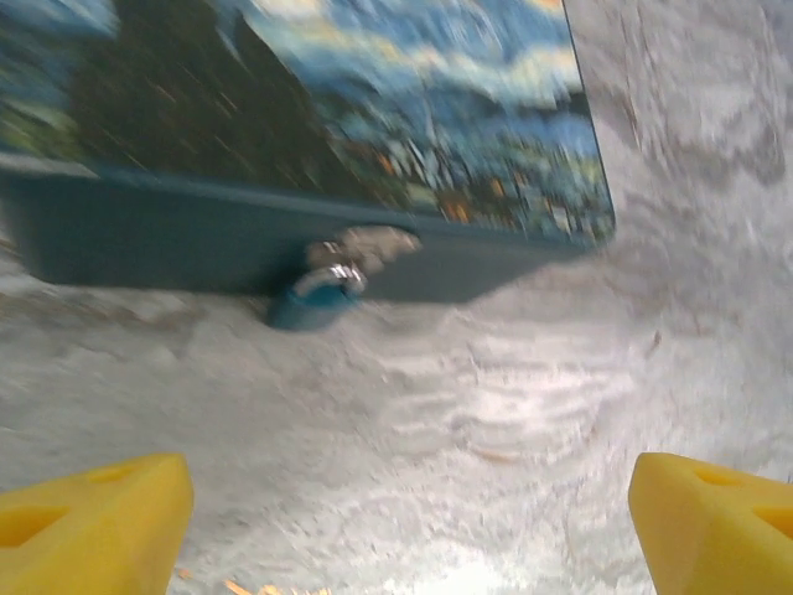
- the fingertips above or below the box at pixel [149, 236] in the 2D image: below
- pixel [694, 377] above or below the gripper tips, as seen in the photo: above
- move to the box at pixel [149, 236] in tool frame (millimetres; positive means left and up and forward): [61, 34, 40]
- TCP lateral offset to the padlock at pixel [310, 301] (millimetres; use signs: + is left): 29
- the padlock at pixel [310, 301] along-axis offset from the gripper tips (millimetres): 65
